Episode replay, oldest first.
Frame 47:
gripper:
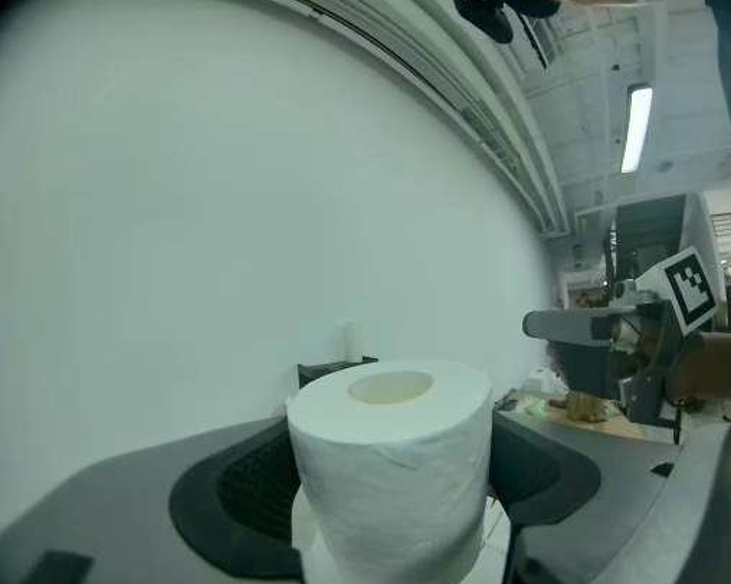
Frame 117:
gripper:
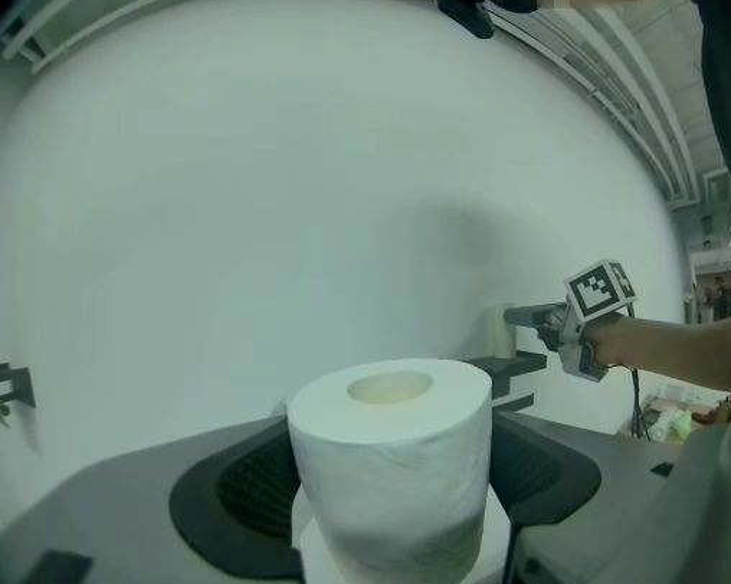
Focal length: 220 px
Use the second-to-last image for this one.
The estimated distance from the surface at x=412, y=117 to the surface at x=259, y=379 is 125.4 cm.
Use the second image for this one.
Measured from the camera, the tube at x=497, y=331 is 34.0 cm away.
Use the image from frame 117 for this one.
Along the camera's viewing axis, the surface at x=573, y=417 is 38.2 cm out.
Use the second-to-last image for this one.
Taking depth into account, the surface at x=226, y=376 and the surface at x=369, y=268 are 45.7 cm apart.
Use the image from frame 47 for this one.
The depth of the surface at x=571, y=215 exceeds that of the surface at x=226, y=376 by 224.0 cm.
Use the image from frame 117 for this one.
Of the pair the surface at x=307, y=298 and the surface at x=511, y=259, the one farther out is the surface at x=511, y=259.
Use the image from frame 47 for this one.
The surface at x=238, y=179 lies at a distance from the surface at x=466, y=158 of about 141.0 cm.
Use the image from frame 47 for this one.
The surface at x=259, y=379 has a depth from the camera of 42.2 cm.
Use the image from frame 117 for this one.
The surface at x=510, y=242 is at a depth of 40.2 cm.
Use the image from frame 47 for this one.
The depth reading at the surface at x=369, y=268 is 64.7 cm.
